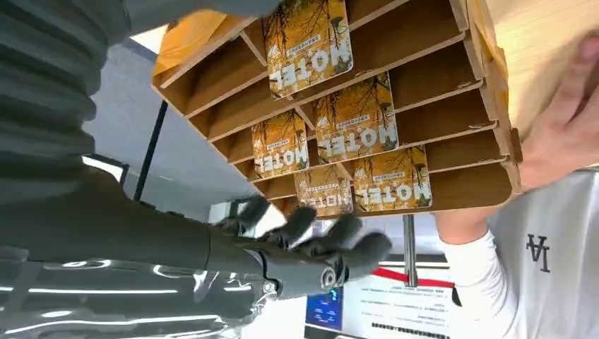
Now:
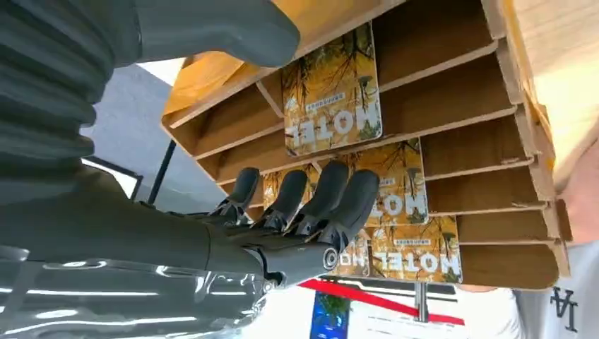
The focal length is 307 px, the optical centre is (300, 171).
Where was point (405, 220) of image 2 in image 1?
[379, 149]
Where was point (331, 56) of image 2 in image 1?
[306, 3]
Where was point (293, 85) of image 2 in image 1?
[274, 34]
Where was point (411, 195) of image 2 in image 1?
[383, 126]
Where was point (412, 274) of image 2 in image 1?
[390, 204]
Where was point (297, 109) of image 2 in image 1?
[279, 56]
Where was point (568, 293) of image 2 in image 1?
[541, 239]
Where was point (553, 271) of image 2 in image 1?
[508, 189]
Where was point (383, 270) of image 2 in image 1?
[365, 205]
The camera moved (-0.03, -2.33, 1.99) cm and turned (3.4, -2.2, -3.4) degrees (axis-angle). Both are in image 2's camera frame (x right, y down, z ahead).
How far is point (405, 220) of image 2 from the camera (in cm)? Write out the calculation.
Match in image 1: (379, 149)
Lens distortion: small
Without the rotation = (379, 149) rotated by (-3.4, 2.2, 3.4) degrees = (392, 172)
Shift in y = 172 - 220 = -48 px
Pixels from centre = 172 - 171 = 1 px
Depth = (focal length × move down - pixels from centre × move ahead) / shift = (307 × (-2.33) - 1 × 1.99) / (-48) = (-715.31 - 1.99) / (-48) = -717.3 / (-48) = 14.9 cm
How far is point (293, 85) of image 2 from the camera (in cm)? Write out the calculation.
Match in image 1: (274, 34)
Lens distortion: small
Without the rotation = (274, 34) rotated by (-3.4, 2.2, 3.4) degrees = (294, 55)
Shift in y = 55 - 85 = -30 px
Pixels from centre = 55 - 171 = -116 px
Depth = (focal length × move down - pixels from centre × move ahead) / shift = (307 × (-2.33) - (-116) × 1.99) / (-30) = (-715.31 - (-230.84)) / (-30) = -484.47 / (-30) = 16.1 cm
